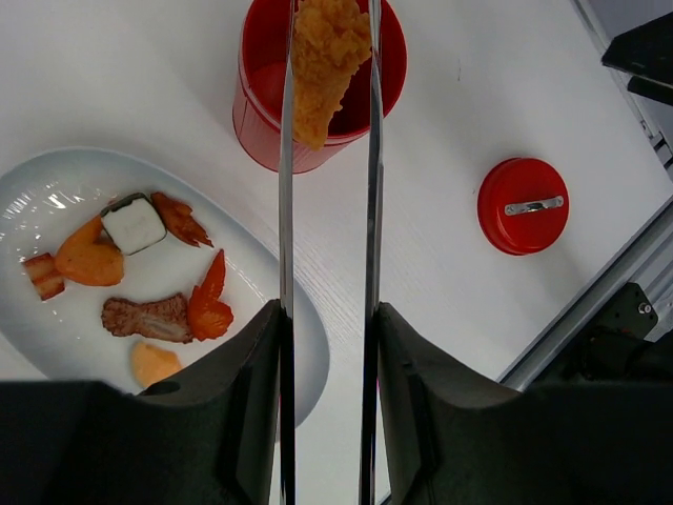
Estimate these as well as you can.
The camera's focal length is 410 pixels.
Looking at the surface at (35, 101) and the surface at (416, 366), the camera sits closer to the surface at (416, 366).
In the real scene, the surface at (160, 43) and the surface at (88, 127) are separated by 9.6 centimetres, point to point.
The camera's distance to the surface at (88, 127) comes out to 34.7 centimetres.
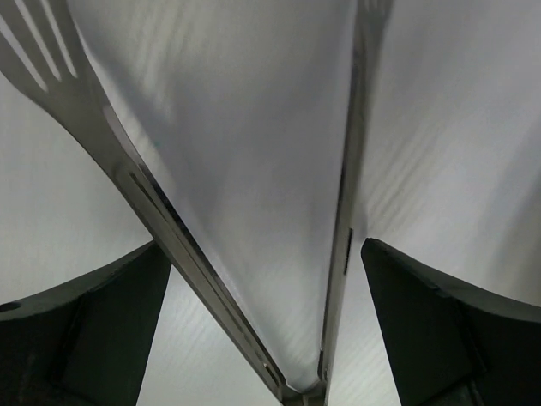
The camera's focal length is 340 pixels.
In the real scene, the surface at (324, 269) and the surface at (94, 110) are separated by 12.0 centimetres, point to point.
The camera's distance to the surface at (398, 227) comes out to 15.1 centimetres.
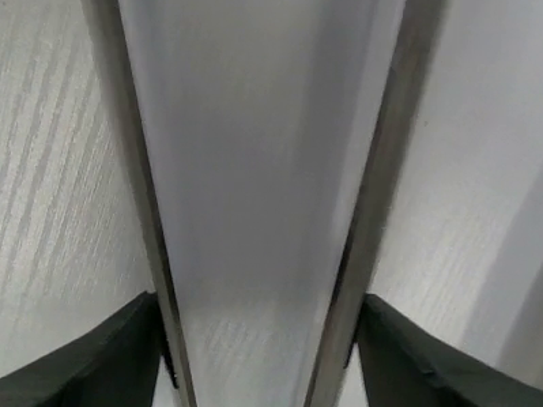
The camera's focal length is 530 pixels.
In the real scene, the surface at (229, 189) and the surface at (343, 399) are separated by 7.9 centimetres, point to point.
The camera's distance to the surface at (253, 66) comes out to 12.8 centimetres.
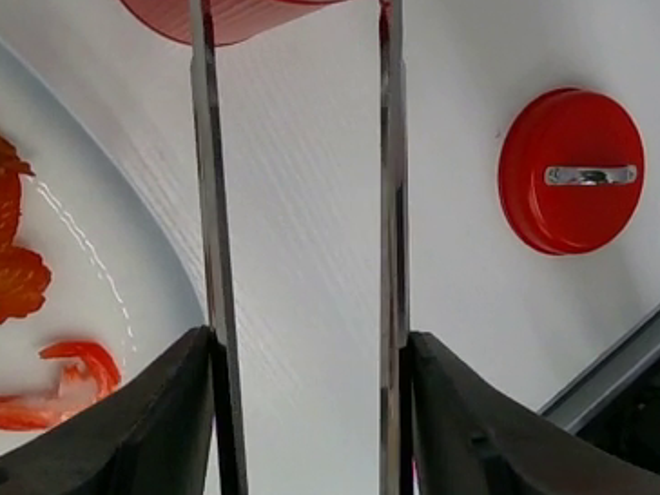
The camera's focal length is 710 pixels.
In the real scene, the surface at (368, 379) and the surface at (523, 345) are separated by 11.8 centimetres, point to point.
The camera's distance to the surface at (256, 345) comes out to 40.0 centimetres.
